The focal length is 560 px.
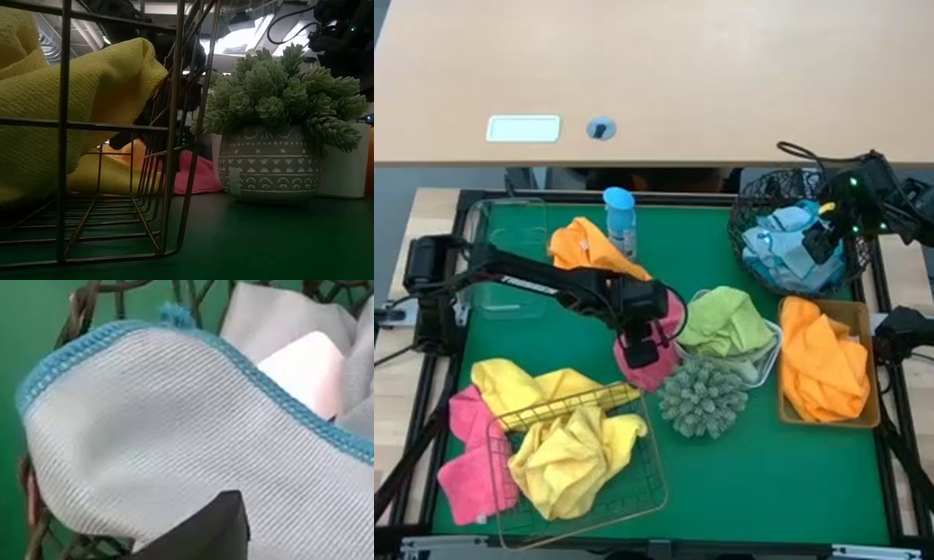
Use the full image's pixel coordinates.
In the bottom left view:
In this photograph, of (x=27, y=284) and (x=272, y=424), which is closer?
(x=272, y=424)

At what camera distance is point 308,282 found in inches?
11.74

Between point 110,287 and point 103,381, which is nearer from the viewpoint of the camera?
point 103,381

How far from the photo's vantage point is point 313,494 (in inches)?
6.25

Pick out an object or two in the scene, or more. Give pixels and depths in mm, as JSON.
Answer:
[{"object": "pale blue cloth", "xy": [330, 482], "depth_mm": 159}]

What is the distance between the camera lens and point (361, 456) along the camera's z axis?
0.159 m

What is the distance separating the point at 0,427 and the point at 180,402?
0.209m

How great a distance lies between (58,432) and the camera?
165mm

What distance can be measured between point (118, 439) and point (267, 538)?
2.02 inches

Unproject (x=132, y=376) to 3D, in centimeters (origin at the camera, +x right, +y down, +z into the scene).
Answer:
(-1.4, -1.2, 16.5)

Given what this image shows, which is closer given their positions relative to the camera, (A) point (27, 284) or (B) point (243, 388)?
(B) point (243, 388)

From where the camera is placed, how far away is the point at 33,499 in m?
0.219

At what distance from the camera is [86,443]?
0.543 feet

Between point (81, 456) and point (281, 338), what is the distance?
4.06 inches

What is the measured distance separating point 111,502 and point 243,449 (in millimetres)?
40

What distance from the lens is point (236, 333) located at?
236mm

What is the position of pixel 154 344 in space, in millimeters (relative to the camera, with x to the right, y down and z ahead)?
(-8, -22, 165)

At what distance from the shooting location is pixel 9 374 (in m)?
0.356
